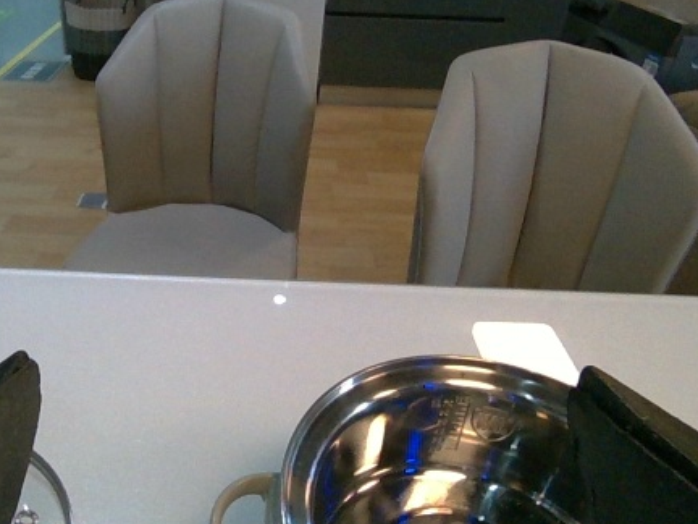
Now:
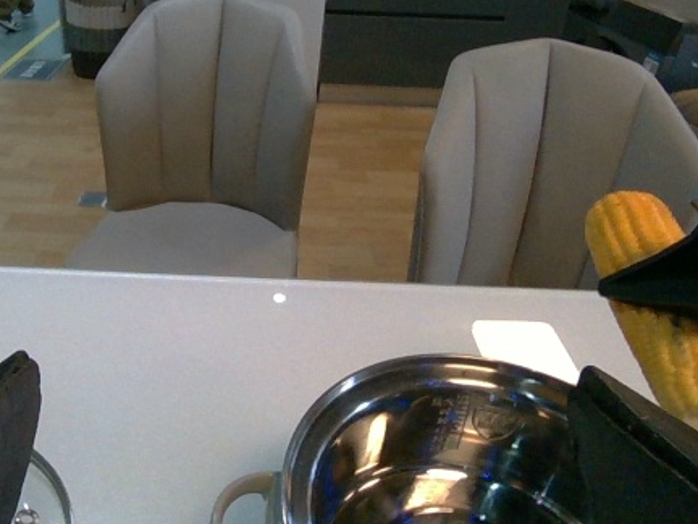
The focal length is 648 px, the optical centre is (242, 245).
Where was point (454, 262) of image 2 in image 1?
[454, 264]
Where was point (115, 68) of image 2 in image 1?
[115, 70]
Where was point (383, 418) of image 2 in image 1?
[382, 419]
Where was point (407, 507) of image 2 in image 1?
[406, 508]
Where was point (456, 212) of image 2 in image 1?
[456, 214]
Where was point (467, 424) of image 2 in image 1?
[466, 425]
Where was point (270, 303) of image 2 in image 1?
[270, 304]
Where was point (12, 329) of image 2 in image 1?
[12, 330]
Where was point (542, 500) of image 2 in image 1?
[540, 501]
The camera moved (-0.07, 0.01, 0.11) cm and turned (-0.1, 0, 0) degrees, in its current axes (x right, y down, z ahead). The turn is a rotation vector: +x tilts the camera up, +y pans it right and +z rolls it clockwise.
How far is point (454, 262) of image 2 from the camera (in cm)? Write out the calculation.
In image 1: (454, 264)
Lens distortion: small
Without the rotation = (454, 264) rotated by (0.1, 0, 0) degrees = (454, 263)
Shift in y = 263 - 262 = 1 px, too small to triangulate
Depth: about 113.5 cm
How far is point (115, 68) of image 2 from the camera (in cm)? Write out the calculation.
In image 1: (115, 70)
Lens distortion: small
Without the rotation = (115, 70) rotated by (0.1, 0, 0) degrees = (115, 69)
Shift in y = 69 - 68 = 1 px, too small to triangulate
Depth: about 137.1 cm
